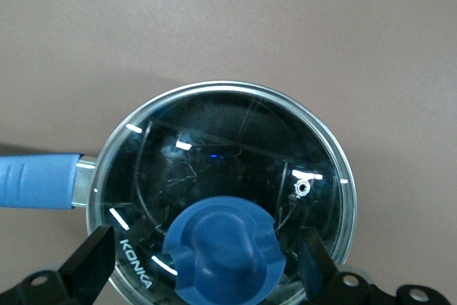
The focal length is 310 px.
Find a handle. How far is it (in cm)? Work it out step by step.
Pixel: (23, 180)
Endpoints: (24, 155), (24, 207)
Size in the image = 207 − 155 = 52 px
True size ≈ 3.3 cm
Depth = focal length × true size / size in the image = 310 × 3.3 / 52 = 19.7 cm
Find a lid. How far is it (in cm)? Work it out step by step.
Pixel: (205, 140)
Endpoints: (91, 192), (354, 192)
Size in the image = 354 − 91 = 263 px
True size ≈ 17.5 cm
Depth = focal length × true size / size in the image = 310 × 17.5 / 263 = 20.6 cm
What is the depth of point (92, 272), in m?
0.12
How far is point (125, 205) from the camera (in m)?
0.21
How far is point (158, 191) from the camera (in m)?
0.20
